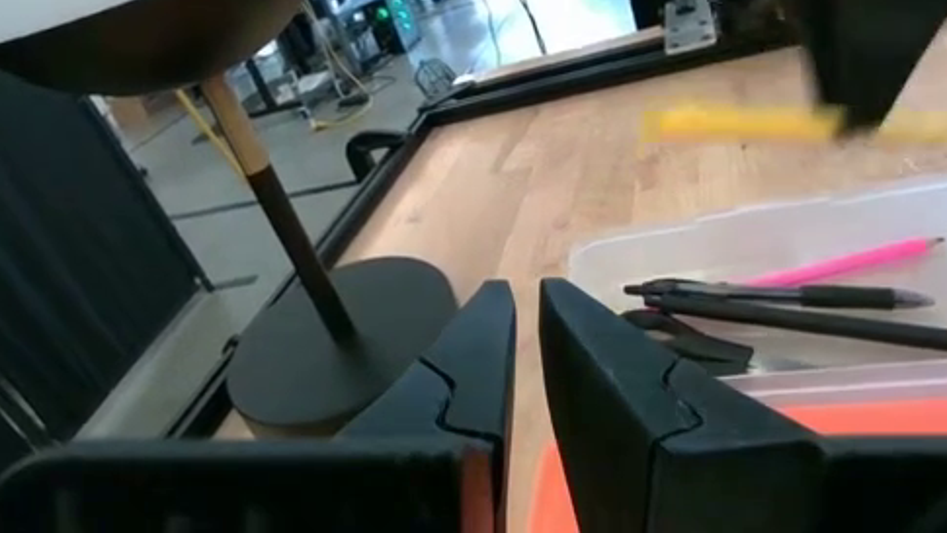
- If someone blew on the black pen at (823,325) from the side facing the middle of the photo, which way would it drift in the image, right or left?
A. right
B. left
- A. right
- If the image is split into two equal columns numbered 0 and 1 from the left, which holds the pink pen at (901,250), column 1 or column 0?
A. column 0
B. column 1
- B. column 1
